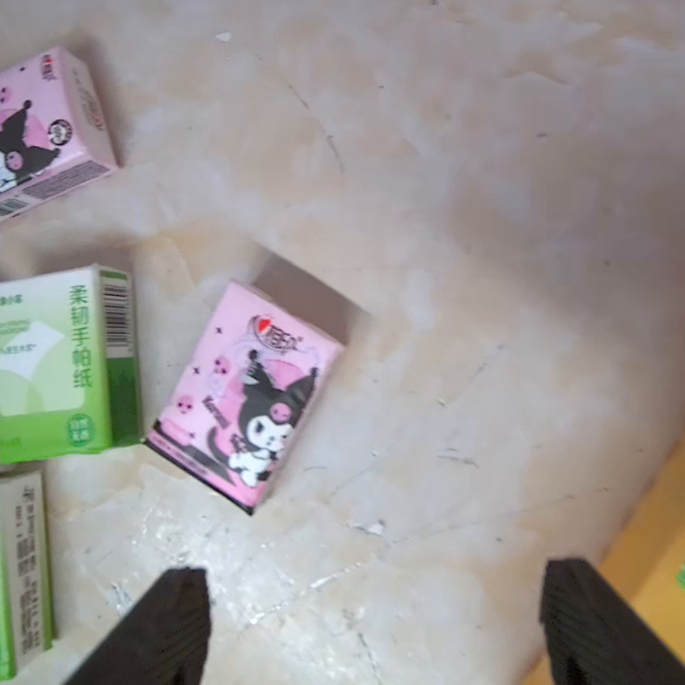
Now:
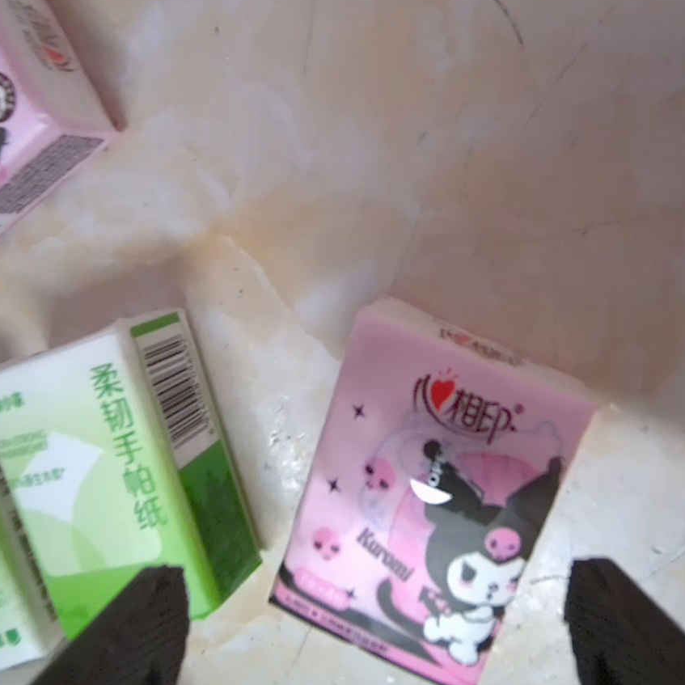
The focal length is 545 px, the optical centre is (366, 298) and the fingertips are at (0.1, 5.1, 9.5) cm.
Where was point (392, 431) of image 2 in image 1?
[234, 342]
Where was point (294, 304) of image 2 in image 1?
[199, 283]
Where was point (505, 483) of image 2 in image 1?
[287, 377]
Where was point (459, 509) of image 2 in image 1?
[261, 389]
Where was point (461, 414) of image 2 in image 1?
[271, 337]
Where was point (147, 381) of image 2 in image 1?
[102, 302]
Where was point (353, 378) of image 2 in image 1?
[219, 313]
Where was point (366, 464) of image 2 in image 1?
[216, 359]
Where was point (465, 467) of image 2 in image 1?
[268, 366]
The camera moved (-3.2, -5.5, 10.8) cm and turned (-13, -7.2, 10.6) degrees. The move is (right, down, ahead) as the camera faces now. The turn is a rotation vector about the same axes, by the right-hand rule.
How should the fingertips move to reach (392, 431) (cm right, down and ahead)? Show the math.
In image 1: (234, 342)
Lens distortion: small
Corrected for the turn = (234, 342) rotated by (13, 7.2, -10.6) degrees = (303, 236)
Disparity in y = 236 - 431 = -195 px
Pixels from centre = 236 - 298 = -62 px
Depth = (focal length · move down - pixels from centre · move ahead) / disparity = (545 · (-5.5) - (-62) · 10.8) / (-195) = (-2997.5 - (-669.6)) / (-195) = -2327.9 / (-195) = 11.9 cm
Right of the camera ≈ 0.6 cm
Down from the camera ≈ 2.7 cm
Offset = (right, down, depth) - fingertips = (0.6, 2.7, 11.9) - (0.1, 5.1, 9.5) = (0.5, -2.4, 2.4) cm
Between the fingers? no
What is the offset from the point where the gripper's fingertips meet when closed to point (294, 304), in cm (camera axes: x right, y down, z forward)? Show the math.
In image 1: (199, 283)
Lens distortion: small
Corrected for the turn = (199, 283) rotated by (13, 7.2, -10.6) degrees = (257, 184)
Disparity in y = 184 - 304 = -120 px
Pixels from centre = 184 - 298 = -114 px
Depth = (focal length · move down - pixels from centre · move ahead) / disparity = (545 · (-5.5) - (-114) · 10.8) / (-120) = (-2997.5 - (-1231.2)) / (-120) = -1766.3 / (-120) = 14.7 cm
Right of the camera = (x - centre x) · depth / focal length = (294 - 366) · 14.7 / 545 = -1.9 cm
Down from the camera = (y - centre y) · depth / focal length = (304 - 298) · 14.7 / 545 = 0.2 cm
Offset = (right, down, depth) - fingertips = (-1.9, 0.2, 14.7) - (0.1, 5.1, 9.5) = (-2.0, -4.9, 5.2) cm
Between the fingers? no
